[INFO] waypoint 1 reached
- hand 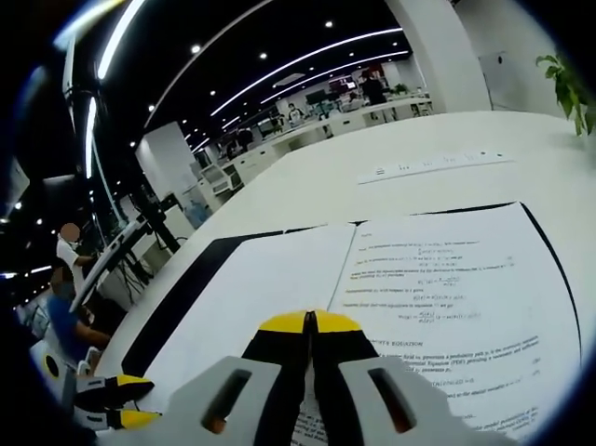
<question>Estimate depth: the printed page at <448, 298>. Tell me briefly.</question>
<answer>The printed page at <448, 298> is at a depth of 9.2 centimeters.</answer>
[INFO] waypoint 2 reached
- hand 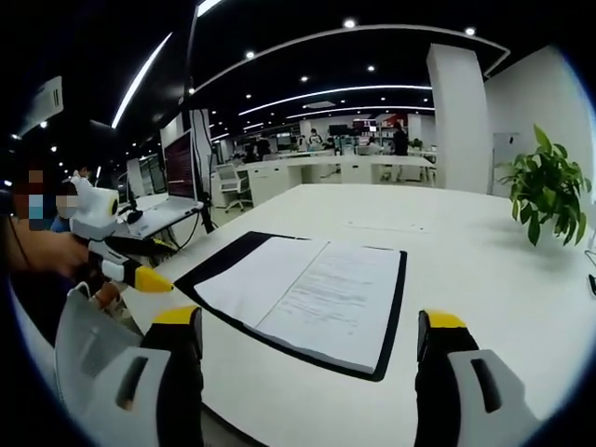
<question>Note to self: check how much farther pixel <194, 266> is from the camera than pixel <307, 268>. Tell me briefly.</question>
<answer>Pixel <194, 266> is more remote from the camera than pixel <307, 268> by 6.5 centimeters.</answer>
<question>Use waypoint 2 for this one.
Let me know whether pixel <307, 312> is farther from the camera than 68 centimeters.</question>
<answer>no</answer>
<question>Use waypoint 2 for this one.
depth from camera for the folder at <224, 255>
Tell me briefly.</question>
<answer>From the lens, the folder at <224, 255> is about 51.3 centimeters away.</answer>
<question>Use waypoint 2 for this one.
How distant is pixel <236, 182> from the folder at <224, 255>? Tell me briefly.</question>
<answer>As the crow flies, the folder at <224, 255> to pixel <236, 182> is 293.0 centimeters.</answer>
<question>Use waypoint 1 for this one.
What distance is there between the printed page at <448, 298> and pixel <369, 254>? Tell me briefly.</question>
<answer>From the printed page at <448, 298> to pixel <369, 254> it is 7.7 centimeters.</answer>
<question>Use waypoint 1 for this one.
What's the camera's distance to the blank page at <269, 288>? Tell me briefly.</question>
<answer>The range from the camera to the blank page at <269, 288> is 17.9 centimeters.</answer>
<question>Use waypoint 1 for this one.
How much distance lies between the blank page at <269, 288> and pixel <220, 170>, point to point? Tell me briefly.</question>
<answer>The vector from the blank page at <269, 288> to pixel <220, 170> has a length of 306.3 centimeters.</answer>
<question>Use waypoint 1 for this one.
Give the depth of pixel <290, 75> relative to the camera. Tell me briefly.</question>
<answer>From the lens, pixel <290, 75> is about 457.3 centimeters away.</answer>
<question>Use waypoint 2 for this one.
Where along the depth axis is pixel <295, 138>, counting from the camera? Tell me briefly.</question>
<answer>From where the picture was taken, pixel <295, 138> is about 554.7 centimeters away.</answer>
